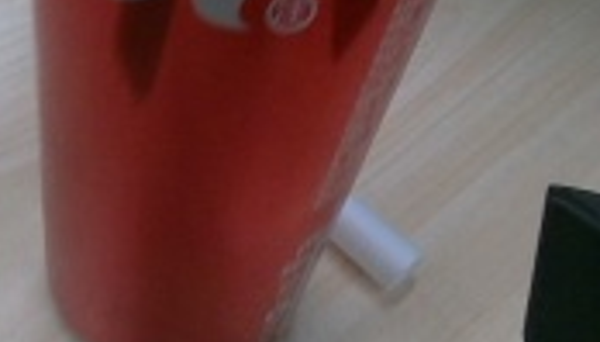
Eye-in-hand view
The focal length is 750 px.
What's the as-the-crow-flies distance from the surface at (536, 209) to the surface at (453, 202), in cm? About 2.3 centimeters apart.
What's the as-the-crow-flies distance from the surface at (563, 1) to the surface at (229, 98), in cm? About 21.6 centimeters apart.
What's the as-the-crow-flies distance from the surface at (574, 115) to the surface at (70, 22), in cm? About 18.5 centimeters apart.
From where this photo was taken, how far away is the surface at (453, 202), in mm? 206 millimeters, roughly.
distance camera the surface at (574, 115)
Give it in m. Maybe 0.242 meters.
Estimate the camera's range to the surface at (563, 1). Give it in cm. Looks like 28.0 centimeters.
